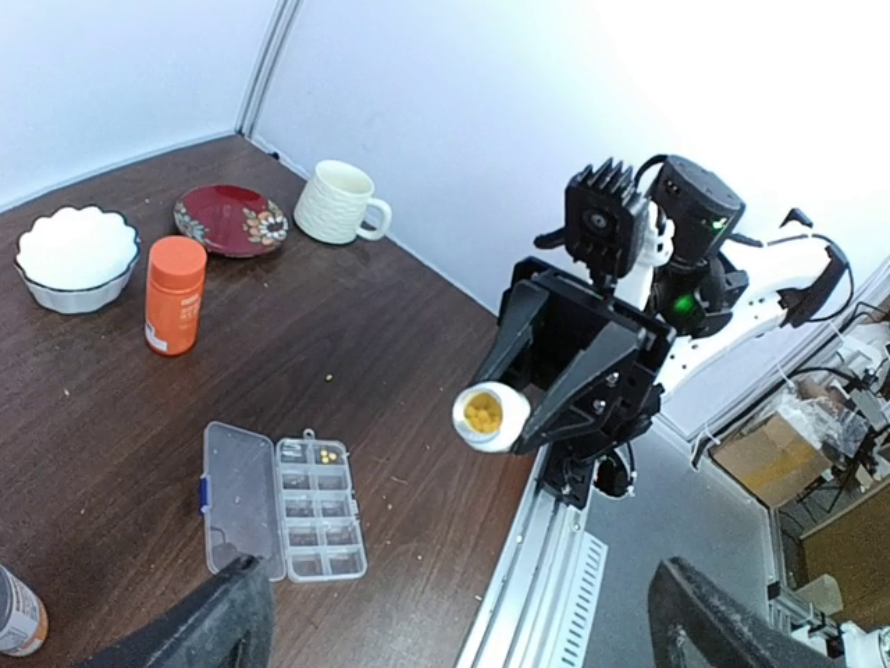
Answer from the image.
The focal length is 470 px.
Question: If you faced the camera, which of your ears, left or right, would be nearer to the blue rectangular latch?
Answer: right

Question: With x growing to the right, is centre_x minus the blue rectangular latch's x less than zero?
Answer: no

